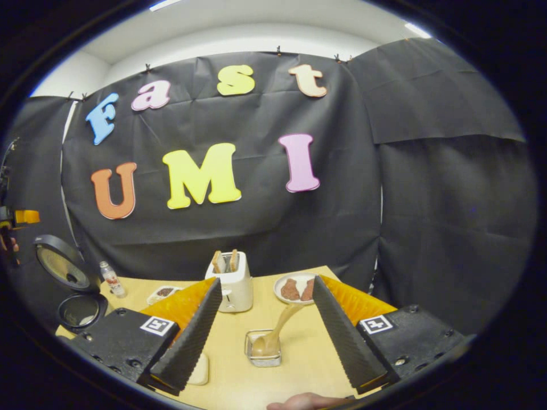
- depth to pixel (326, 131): 0.863 meters
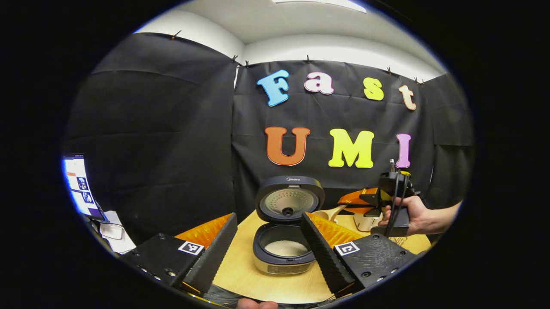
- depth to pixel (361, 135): 0.812 meters
